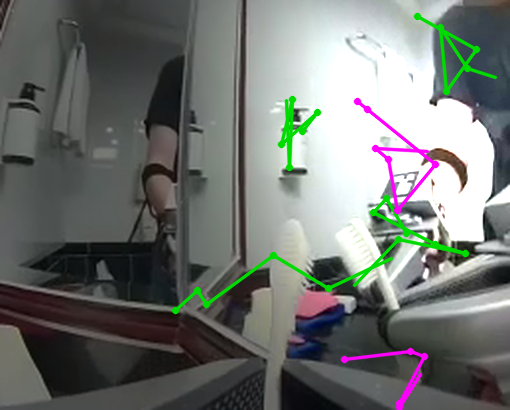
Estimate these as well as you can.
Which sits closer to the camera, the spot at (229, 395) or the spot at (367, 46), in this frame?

The spot at (229, 395)

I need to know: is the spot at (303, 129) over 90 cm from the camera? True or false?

False

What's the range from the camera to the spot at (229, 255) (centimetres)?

65 cm

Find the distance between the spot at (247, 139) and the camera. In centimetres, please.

67 cm

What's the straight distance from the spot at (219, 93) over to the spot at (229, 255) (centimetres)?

37 cm

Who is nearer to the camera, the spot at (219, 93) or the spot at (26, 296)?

The spot at (26, 296)

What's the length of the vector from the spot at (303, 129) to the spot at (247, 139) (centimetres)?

14 cm

